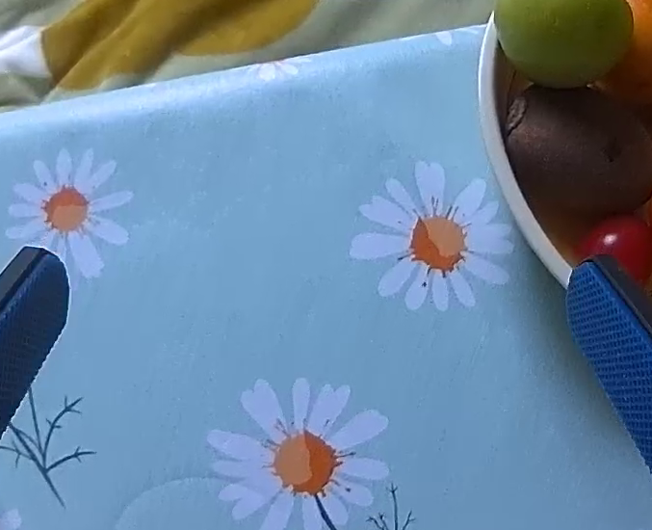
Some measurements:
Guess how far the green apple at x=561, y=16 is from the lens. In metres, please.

0.176 m

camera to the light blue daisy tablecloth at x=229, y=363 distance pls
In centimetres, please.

20.7 cm

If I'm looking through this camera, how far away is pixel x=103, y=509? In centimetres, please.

18.9 cm

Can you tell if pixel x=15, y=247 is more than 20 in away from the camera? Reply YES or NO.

NO

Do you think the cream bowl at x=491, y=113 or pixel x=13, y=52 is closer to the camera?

the cream bowl at x=491, y=113

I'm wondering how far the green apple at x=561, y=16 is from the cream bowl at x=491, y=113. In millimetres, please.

42 mm

